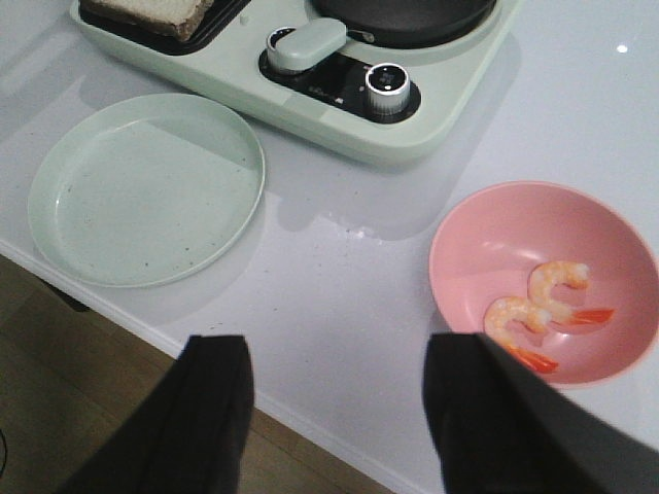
depth separation the point at (159, 332) to the point at (30, 295): 88.5 cm
the point at (30, 295) to the point at (485, 390) straight line: 138.0 cm
closer one (the point at (54, 336), the pink bowl near (494, 247)): the pink bowl near (494, 247)
the point at (470, 219) distance to camera: 33.7 cm
